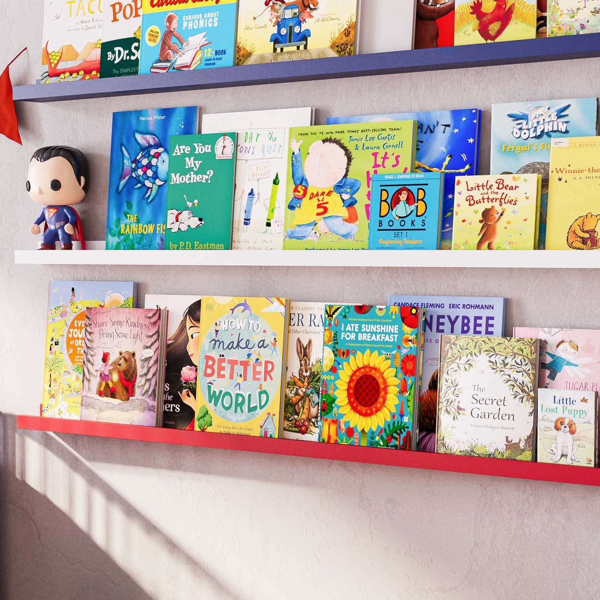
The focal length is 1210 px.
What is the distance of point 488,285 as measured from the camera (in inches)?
90.3

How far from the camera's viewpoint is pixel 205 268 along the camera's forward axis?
2668 millimetres

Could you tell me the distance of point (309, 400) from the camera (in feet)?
8.07

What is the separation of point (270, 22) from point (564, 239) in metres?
0.79

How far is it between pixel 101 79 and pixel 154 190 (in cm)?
28

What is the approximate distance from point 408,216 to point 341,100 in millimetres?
318

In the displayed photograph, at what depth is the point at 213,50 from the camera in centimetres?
259

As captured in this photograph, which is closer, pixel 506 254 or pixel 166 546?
pixel 506 254

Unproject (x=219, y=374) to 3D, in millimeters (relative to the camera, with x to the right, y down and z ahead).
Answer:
(-172, 158, 2574)

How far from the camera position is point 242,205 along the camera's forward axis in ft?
8.43

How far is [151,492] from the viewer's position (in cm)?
276

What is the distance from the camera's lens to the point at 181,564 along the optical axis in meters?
2.70

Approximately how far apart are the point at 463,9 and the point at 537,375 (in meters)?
0.69

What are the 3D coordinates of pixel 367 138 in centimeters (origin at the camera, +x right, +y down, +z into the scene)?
(13, -31, 239)

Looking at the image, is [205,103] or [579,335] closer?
[579,335]

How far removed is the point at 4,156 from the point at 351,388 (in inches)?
46.0

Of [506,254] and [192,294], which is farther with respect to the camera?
[192,294]

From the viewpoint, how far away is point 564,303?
2205mm

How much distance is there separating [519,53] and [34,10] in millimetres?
1315

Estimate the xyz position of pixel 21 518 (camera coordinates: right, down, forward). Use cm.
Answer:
(-69, 54, 299)

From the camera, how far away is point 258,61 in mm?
2527
